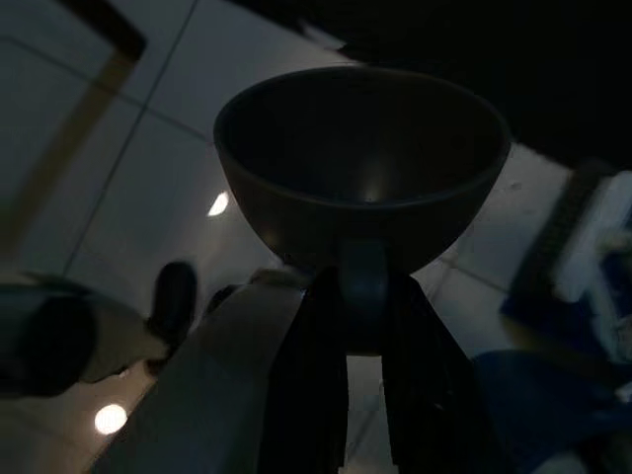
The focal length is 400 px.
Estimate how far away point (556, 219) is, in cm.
59.2
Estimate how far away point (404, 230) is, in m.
0.102
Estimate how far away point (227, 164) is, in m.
0.116
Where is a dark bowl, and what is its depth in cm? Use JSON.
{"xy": [337, 153], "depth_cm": 18.1}
